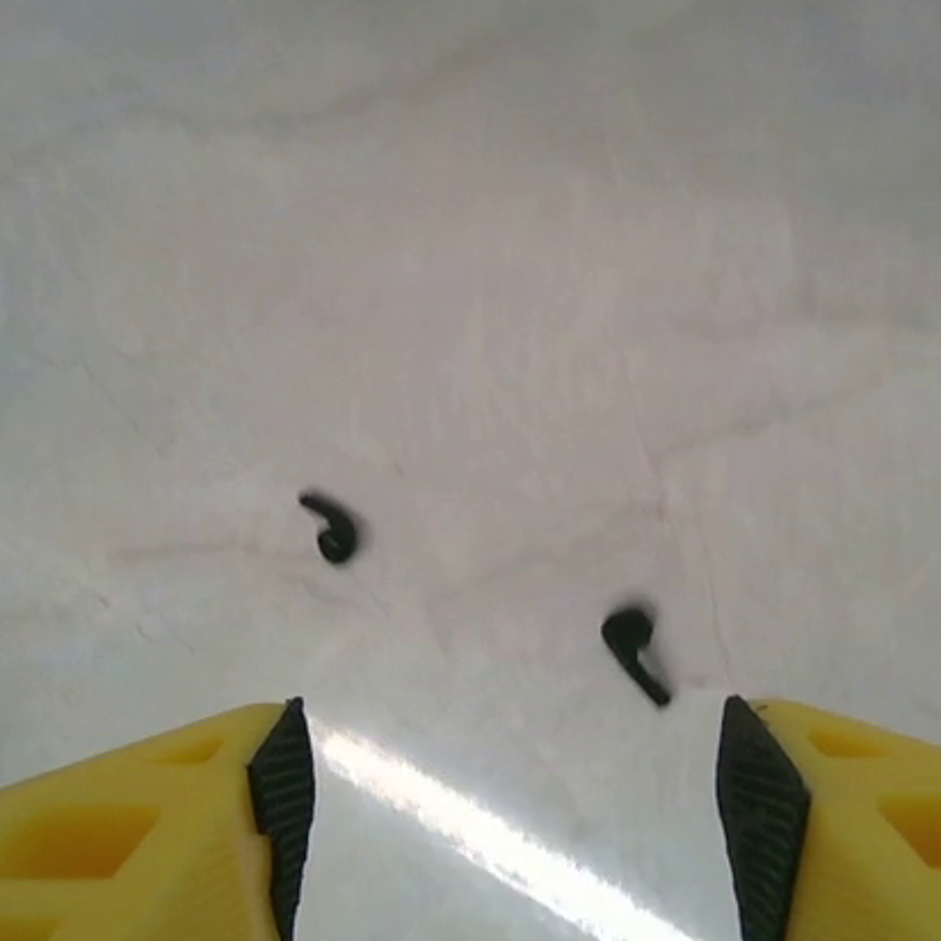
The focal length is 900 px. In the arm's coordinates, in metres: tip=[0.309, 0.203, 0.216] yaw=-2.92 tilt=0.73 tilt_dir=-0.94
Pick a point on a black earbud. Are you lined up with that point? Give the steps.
Black earbud: pixel (330, 528)
Going straight down, the gripper lands at: (732, 642)
Offset right in the image ≈ -0.143 m
Offset up in the image ≈ 0.039 m
Image right, in the arm's axes = (cos(yaw), sin(yaw)) = (cos(-2.92), sin(-2.92)) = (-0.976, -0.220)
Image up, in the arm's axes = (-sin(yaw), cos(yaw)) = (0.220, -0.976)
Move = offset right * image right + offset up * image up = -0.143 * (-0.976, -0.220) + 0.039 * (0.220, -0.976) = (0.148, -0.007) m
Goal = tip + move = (0.309, 0.203) + (0.148, -0.007) = (0.457, 0.196) m
Distance to move = sqrt(0.148^2 + (-0.007)^2) = 0.148 m
Lined up (within 0.02 m)? 0.148 >= 0.02, so no
